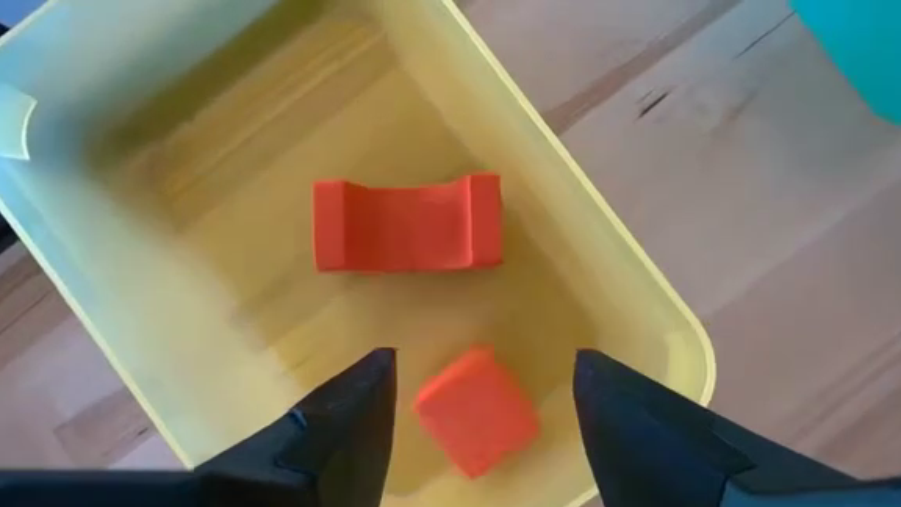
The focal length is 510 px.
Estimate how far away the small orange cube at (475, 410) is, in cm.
16.8
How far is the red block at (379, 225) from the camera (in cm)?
16.4
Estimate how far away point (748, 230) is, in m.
0.188
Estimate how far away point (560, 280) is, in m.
0.192
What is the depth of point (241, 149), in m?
0.196
